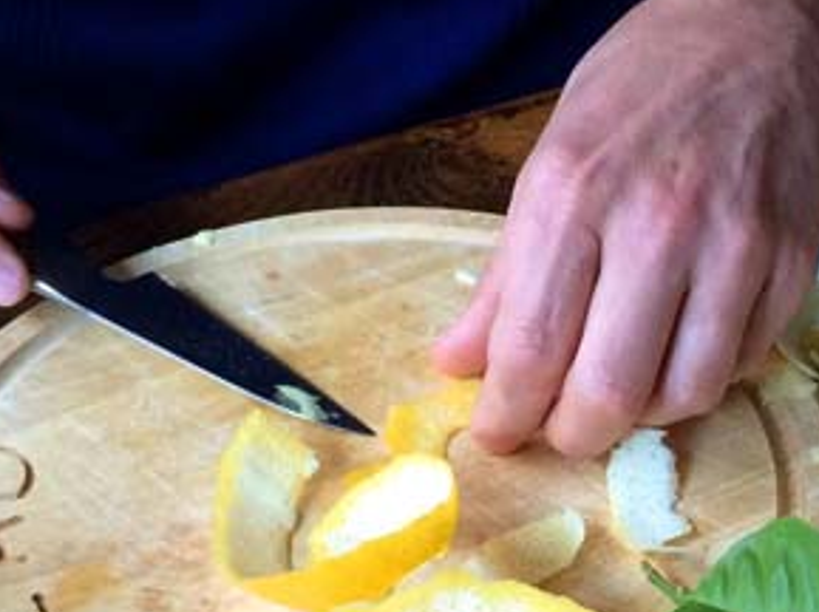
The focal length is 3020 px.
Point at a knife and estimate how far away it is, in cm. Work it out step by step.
Position in the image: (182, 332)
Endpoints: (32, 253), (369, 432)
Apparent span = √((369 - 32)² + (432 - 253)²) = 382 px
True span ≈ 11.2 cm
Depth = focal length × true span / apparent span = 3020 × 11.2 / 382 = 88.5 cm
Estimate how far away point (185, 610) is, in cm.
80.8
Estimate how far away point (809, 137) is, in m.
0.910
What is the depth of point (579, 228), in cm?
86.4
